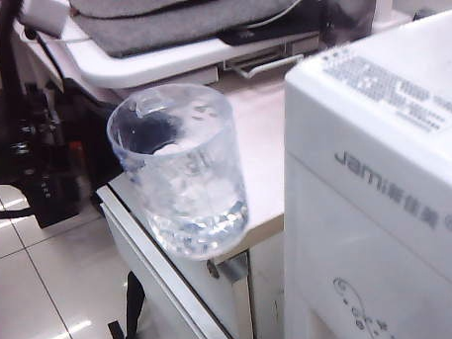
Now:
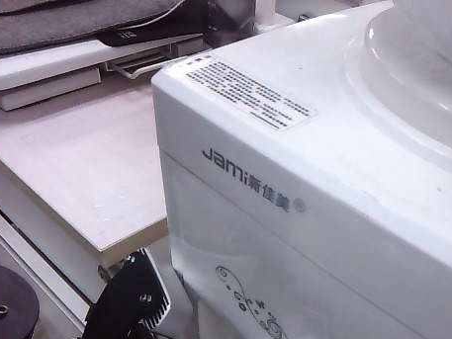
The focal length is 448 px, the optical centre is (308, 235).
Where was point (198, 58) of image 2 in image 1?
[334, 53]
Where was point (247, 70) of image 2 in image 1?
[389, 65]
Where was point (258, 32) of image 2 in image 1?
[374, 30]
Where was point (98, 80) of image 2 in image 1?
[216, 79]
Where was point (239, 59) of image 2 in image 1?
[378, 54]
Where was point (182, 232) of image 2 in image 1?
[299, 239]
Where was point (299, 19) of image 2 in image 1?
[416, 15]
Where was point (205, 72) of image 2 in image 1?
[343, 67]
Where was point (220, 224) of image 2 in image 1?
[344, 234]
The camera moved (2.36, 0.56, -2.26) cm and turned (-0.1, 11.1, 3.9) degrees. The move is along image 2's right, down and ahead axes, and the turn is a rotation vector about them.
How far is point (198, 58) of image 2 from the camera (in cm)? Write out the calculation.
Same point in image 1: (334, 53)
Lens distortion: small
Corrected for the turn = (334, 53) rotated by (0.1, -11.1, -3.9) degrees = (234, 52)
Disparity in x = 234 - 198 = 36 px
Pixels from centre = 234 - 308 = -74 px
Depth = (focal length * move right - pixels from centre * move ahead) / disparity = (448 * 2.36 - (-74) * (-2.26)) / 36 = (1057.28 - 167.24) / 36 = 890.04 / 36 = 24.7 cm
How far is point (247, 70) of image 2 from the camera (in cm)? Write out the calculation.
Same point in image 1: (389, 65)
Lens distortion: small
Corrected for the turn = (389, 65) rotated by (0.1, -11.1, -3.9) degrees = (290, 64)
Disparity in x = 290 - 247 = 43 px
Pixels from centre = 290 - 308 = -18 px
Depth = (focal length * move right - pixels from centre * move ahead) / disparity = (448 * 2.36 - (-18) * (-2.26)) / 43 = (1057.28 - 40.68) / 43 = 1016.6 / 43 = 23.6 cm
